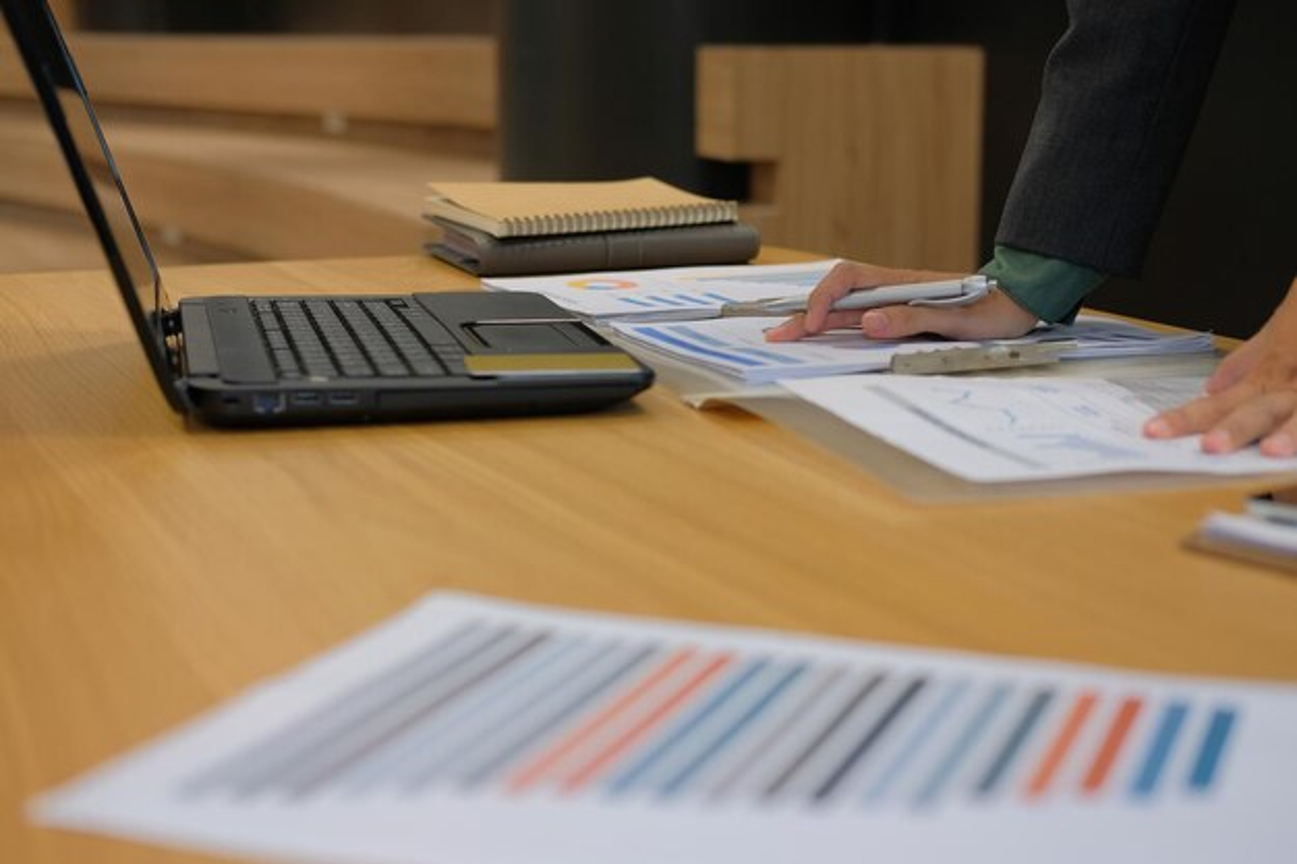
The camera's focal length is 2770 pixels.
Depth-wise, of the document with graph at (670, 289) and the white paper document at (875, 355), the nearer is the white paper document.
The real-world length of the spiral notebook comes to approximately 0.2m.
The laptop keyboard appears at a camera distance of 1.4m.
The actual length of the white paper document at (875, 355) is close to 0.3m.
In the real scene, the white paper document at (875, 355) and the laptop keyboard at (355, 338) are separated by 0.3m, point to point.
